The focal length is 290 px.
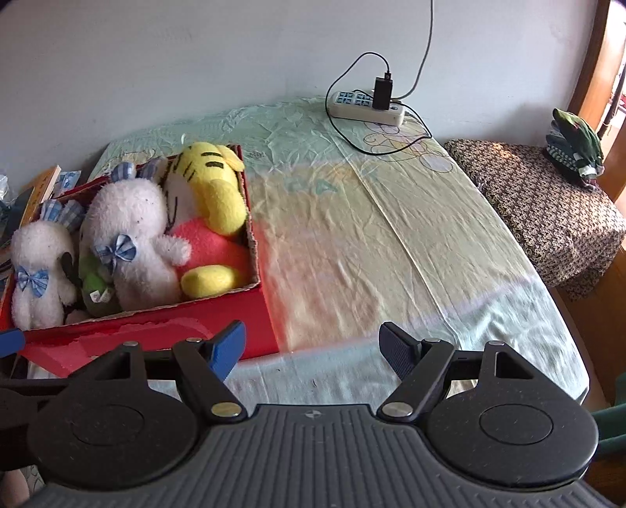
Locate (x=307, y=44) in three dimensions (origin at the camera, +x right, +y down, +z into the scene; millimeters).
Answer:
(-17, -472, 532)

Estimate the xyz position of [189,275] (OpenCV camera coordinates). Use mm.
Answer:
(-82, 14, 177)

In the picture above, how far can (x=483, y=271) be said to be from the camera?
13.31 inches

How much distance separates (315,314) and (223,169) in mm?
173

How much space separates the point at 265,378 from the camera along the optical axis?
10.23 inches

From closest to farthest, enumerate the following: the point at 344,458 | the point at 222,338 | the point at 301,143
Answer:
the point at 344,458, the point at 222,338, the point at 301,143

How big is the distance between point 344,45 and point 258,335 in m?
0.646

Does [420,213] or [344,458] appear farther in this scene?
[420,213]

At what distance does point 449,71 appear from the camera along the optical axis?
63.7cm

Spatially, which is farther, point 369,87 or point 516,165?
point 516,165

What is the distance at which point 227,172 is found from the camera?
0.738 feet

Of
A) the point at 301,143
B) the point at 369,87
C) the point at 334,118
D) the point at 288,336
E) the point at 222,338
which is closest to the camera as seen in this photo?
the point at 222,338

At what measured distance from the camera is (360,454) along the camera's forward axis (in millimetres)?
43

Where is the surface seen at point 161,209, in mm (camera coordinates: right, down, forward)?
(-121, -36, 207)

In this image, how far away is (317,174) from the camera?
0.450m

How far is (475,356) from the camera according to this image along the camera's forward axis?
81 millimetres

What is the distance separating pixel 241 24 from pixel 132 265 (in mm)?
564

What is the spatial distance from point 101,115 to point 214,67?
0.303m

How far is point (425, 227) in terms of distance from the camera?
0.384 m

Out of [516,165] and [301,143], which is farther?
[516,165]

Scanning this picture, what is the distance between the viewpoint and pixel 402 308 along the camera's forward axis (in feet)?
1.013

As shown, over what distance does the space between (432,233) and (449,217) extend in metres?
0.052

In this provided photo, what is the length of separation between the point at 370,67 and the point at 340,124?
0.219 meters
